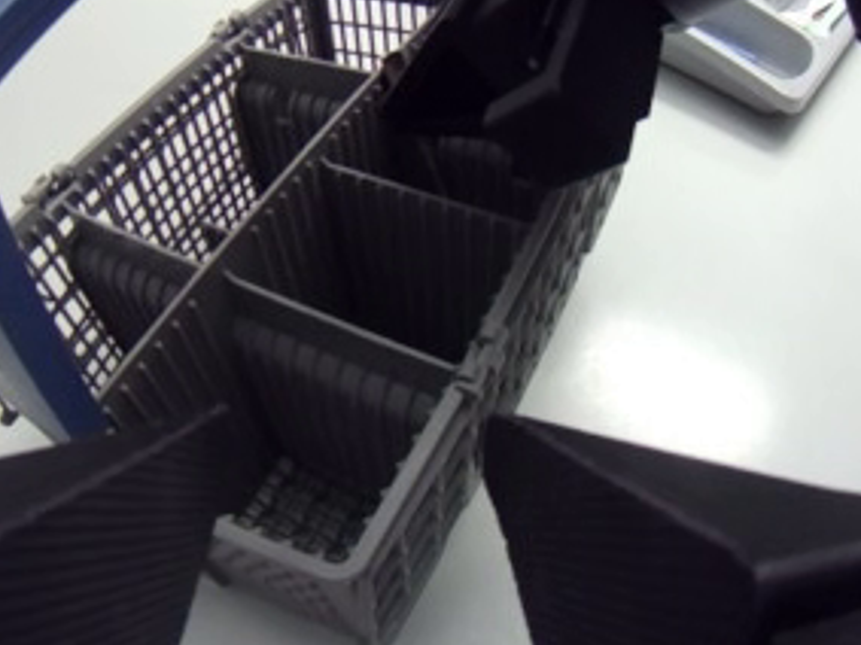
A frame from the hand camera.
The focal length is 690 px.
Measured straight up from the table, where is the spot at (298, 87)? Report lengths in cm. Its height is 9.5 cm.
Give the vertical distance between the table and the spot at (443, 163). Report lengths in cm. It's 8.3 cm up.
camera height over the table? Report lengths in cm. The camera is at 24.9 cm.
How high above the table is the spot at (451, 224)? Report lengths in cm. It's 9.1 cm up.
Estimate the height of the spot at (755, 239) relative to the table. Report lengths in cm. It's 0.0 cm up.
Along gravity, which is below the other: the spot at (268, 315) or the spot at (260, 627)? The spot at (260, 627) is lower.
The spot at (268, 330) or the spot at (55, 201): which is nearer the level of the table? It's the spot at (268, 330).
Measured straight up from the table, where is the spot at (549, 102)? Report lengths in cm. Its height is 17.8 cm.
